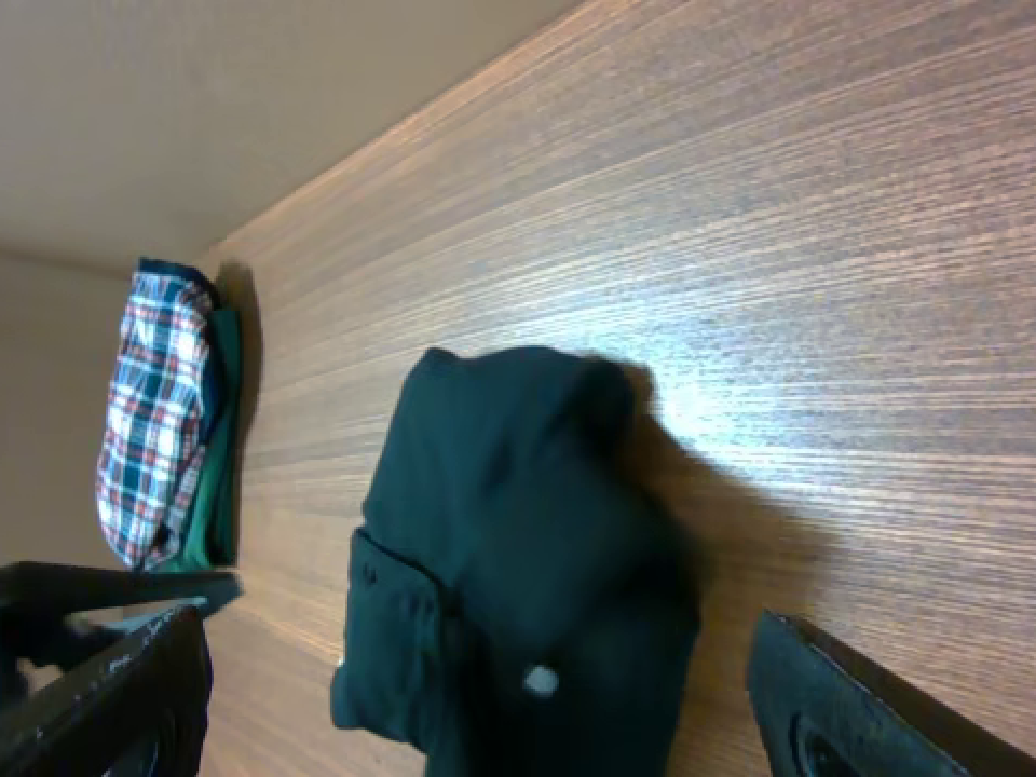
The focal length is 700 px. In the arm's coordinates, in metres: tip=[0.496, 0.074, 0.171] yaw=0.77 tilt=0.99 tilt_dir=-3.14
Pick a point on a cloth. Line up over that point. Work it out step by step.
Cloth: at (525, 614)
Spot straight below the gripper: (931, 580)
Gap right in the picture ≈ -0.123 m
Gap up in the picture ≈ -0.017 m
Picture right, in the arm's axes = (cos(yaw), sin(yaw)) = (cos(0.77), sin(0.77)) = (0.718, 0.696)
Picture up, in the arm's axes = (-sin(yaw), cos(yaw)) = (-0.696, 0.718)
Move = gap right · picture right + gap up · picture up = -0.123 · (0.718, 0.696) + (-0.017) · (-0.696, 0.718) = (-0.076, -0.098) m
Goal = tip + move = (0.496, 0.074) + (-0.076, -0.098) = (0.420, -0.024) m
Length of the move = √((-0.076)² + (-0.098)²) = 0.124 m
Lined up before moving (within 0.02 m)? 0.124 ≥ 0.02, so no
